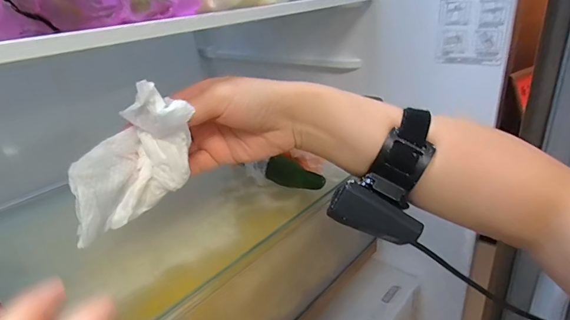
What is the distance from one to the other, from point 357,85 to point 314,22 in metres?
0.097

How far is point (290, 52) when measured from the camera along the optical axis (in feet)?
1.653

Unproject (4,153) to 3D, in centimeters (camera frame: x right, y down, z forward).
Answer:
(-36.4, -0.8, 47.8)

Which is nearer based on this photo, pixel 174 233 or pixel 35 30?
pixel 35 30

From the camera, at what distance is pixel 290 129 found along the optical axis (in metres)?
0.292

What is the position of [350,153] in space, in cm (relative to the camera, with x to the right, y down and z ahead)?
(5.2, -0.5, 29.0)

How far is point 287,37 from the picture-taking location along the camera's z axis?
0.496 meters

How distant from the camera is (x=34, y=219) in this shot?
1.341 feet

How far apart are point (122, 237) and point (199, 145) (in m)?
0.140

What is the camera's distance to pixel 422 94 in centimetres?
41.4

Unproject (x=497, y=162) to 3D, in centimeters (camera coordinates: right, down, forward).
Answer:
(14.6, 0.1, 25.3)

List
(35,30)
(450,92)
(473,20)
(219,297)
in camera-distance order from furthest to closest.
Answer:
1. (450,92)
2. (473,20)
3. (219,297)
4. (35,30)

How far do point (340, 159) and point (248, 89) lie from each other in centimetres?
9.1

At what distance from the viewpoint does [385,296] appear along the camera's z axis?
491 mm

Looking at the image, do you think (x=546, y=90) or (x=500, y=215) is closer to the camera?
(x=500, y=215)

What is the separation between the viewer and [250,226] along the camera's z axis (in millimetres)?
362

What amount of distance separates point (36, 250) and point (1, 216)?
0.393 ft

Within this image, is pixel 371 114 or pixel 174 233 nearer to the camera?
pixel 371 114

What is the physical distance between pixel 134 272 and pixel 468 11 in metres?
0.392

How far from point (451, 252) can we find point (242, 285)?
31.0cm

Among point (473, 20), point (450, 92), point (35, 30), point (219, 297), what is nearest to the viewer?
point (35, 30)

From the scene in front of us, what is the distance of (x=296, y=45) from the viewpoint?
1.622 ft

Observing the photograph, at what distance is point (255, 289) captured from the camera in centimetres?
33.8
